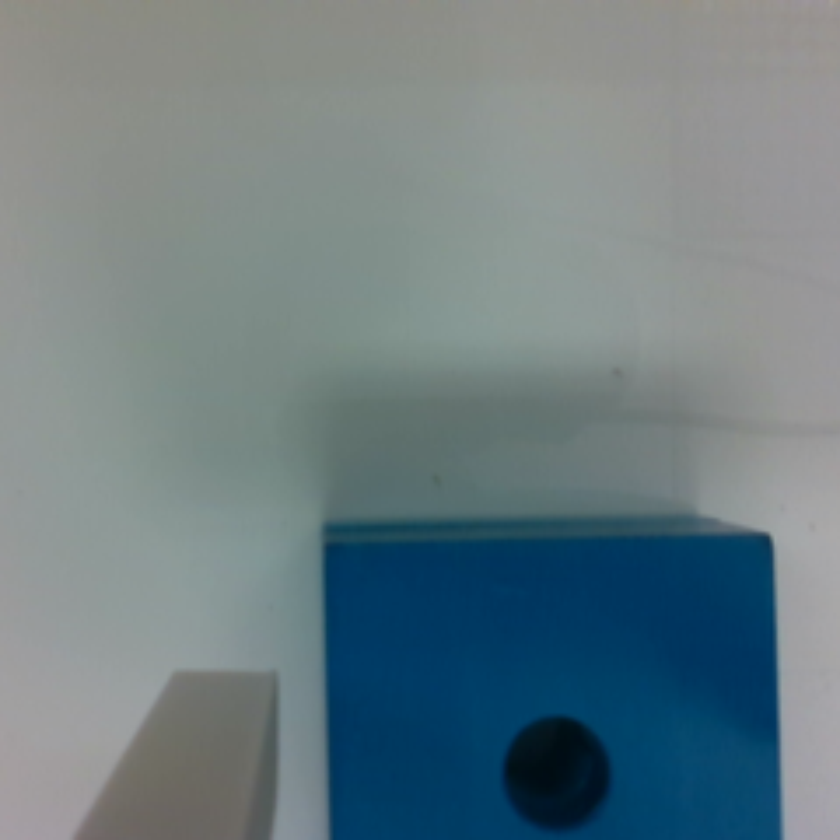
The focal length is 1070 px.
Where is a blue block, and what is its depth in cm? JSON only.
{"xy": [621, 638], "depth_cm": 16.5}
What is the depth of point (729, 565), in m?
0.165
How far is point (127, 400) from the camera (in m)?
0.190
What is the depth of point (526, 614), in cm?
16.4
